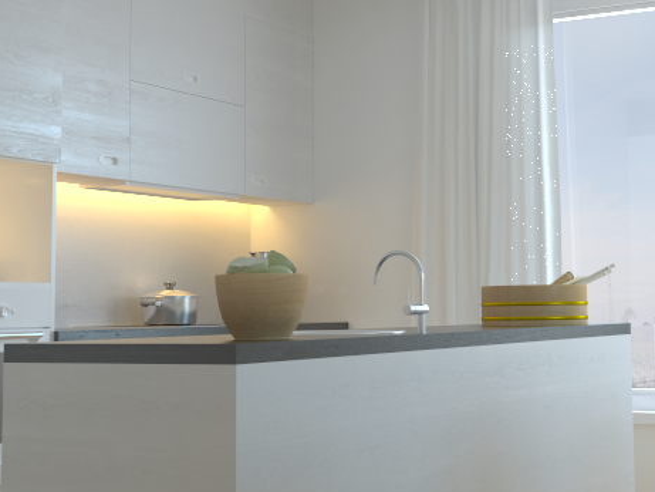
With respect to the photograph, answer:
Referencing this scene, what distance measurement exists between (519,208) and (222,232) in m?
1.57

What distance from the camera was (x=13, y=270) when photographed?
471 cm

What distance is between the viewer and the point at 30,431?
8.90 feet

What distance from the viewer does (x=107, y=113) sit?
5.15 m

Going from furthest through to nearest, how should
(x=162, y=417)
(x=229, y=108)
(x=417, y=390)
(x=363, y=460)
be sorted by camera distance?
(x=229, y=108) > (x=417, y=390) > (x=363, y=460) > (x=162, y=417)

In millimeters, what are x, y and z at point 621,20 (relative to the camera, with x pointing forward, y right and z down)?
(5696, 1361, -1044)

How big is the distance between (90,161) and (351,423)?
2.57 meters

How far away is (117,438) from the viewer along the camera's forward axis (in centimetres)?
259

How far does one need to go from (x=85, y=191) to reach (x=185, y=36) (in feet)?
2.63

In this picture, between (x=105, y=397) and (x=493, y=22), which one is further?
(x=493, y=22)

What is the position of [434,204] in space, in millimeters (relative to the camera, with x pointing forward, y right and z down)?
(6002, 511, -201)

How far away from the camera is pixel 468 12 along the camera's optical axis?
19.5 ft

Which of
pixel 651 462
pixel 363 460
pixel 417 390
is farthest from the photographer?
pixel 651 462

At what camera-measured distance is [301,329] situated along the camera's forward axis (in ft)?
19.5

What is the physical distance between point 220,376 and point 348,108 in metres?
4.02

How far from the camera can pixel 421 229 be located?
6014 millimetres

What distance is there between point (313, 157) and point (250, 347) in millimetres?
4013

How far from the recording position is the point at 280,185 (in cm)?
619

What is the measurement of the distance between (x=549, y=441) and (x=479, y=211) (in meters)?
2.18

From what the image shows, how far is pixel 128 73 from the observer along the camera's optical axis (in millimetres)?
5261

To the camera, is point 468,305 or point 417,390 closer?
point 417,390

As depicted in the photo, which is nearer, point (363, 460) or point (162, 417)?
point (162, 417)

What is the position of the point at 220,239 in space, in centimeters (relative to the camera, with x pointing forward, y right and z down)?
(642, -53, -3)
